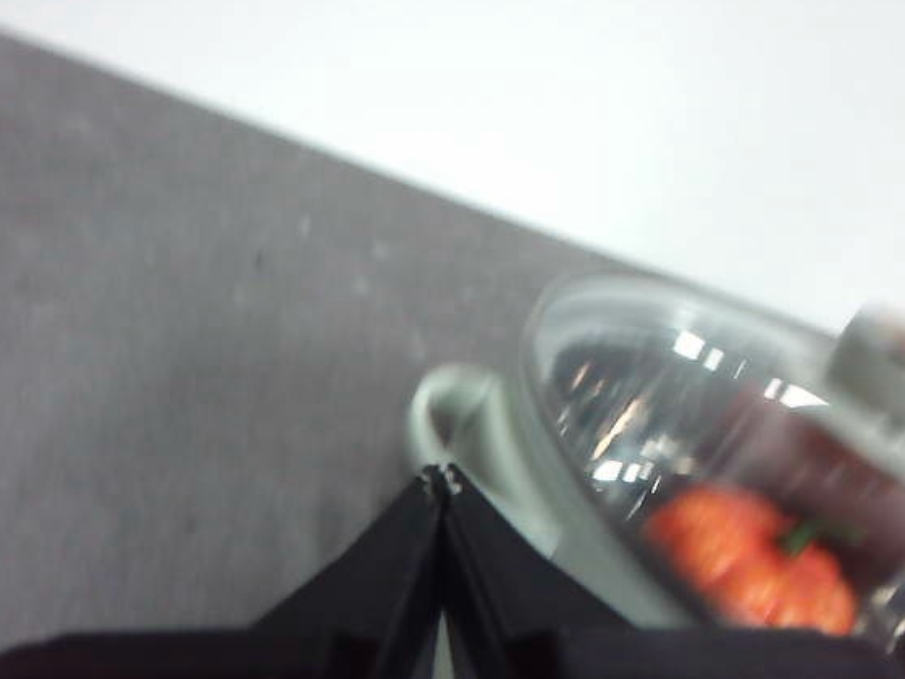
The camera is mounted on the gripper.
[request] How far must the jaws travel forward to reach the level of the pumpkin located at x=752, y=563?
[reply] Approx. 12.3 centimeters.
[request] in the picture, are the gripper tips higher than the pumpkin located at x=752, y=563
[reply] Yes.
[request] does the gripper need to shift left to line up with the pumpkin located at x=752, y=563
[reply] No.
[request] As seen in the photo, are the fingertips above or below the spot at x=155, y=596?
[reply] Above.
